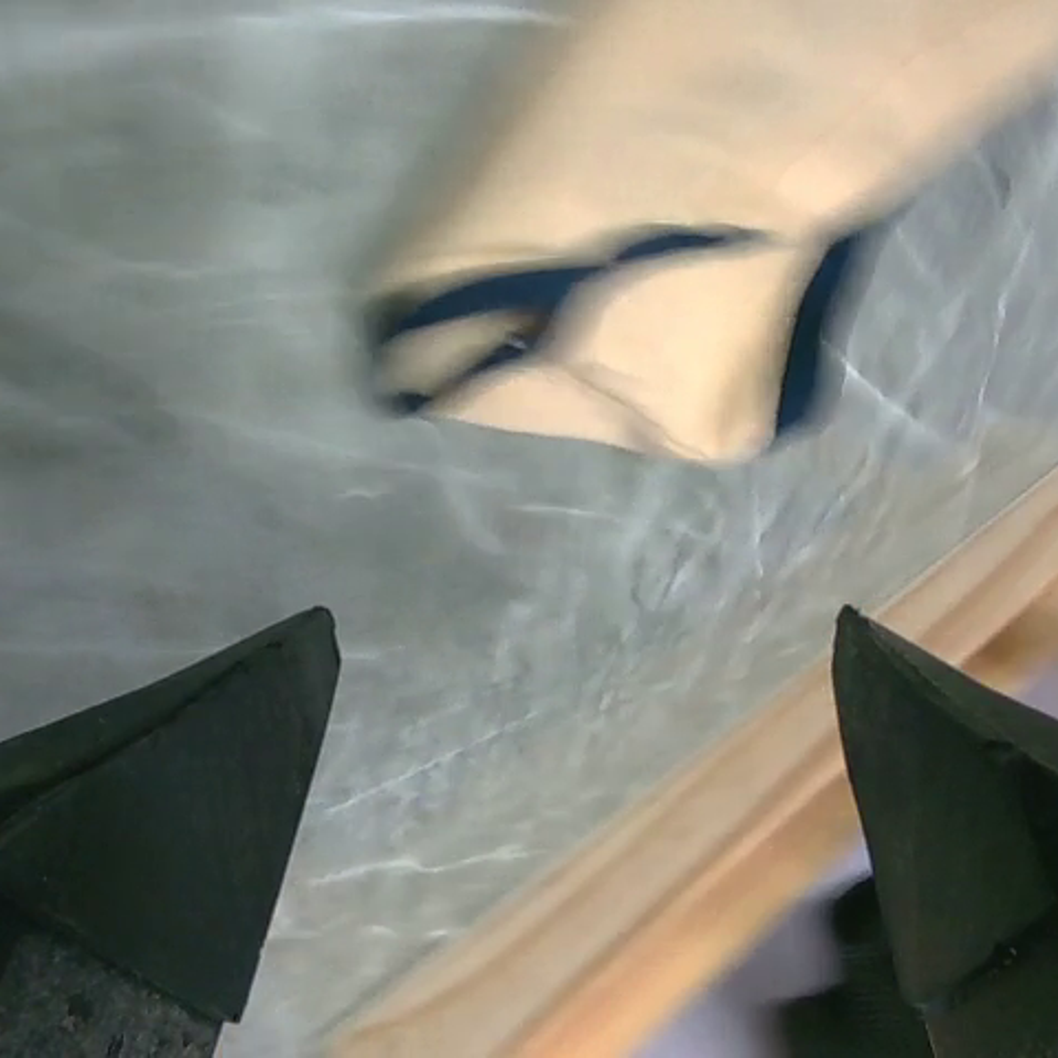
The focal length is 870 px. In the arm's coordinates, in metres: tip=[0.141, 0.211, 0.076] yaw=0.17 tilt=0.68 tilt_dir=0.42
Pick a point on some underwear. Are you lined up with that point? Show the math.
Underwear: pixel (748, 133)
Spot straight below the gripper: (399, 451)
Offset right in the picture ~ 0.099 m
Offset up in the picture ~ 0.048 m
Picture right, in the arm's axes = (cos(yaw), sin(yaw)) = (cos(0.17), sin(0.17)) = (0.986, 0.169)
Picture up, in the arm's axes = (-sin(yaw), cos(yaw)) = (-0.169, 0.986)
Move = offset right * picture right + offset up * picture up = 0.099 * (0.986, 0.169) + 0.048 * (-0.169, 0.986) = (0.090, 0.064) m
Target = tip + move = (0.141, 0.211) + (0.090, 0.064) = (0.231, 0.275) m
Distance to move = sqrt(0.090**2 + 0.064**2) = 0.110 m
Lined up (within 0.02 m)? 0.110 >= 0.02, so no
